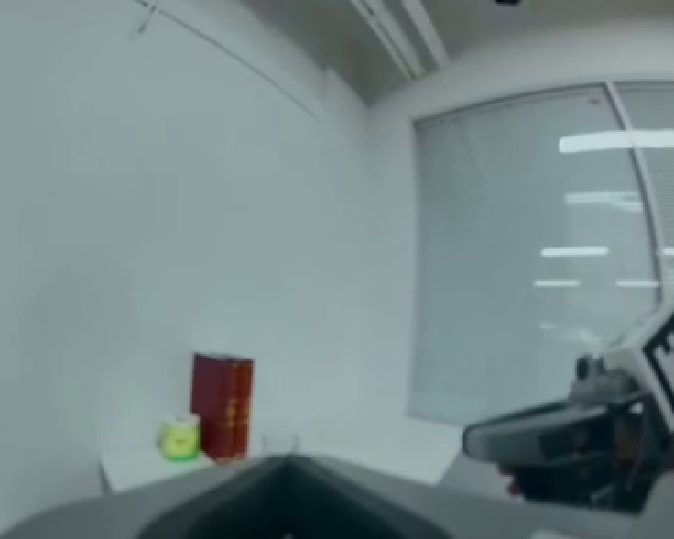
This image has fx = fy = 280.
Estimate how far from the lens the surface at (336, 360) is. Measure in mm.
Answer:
1243 millimetres.
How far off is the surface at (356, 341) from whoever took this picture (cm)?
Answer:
139.9 centimetres.
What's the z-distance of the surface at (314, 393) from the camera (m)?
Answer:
1.097 metres.
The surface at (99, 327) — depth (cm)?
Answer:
48.9 centimetres.
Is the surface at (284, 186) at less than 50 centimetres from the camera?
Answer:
Nope.
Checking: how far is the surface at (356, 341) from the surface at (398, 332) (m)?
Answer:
0.219 metres.
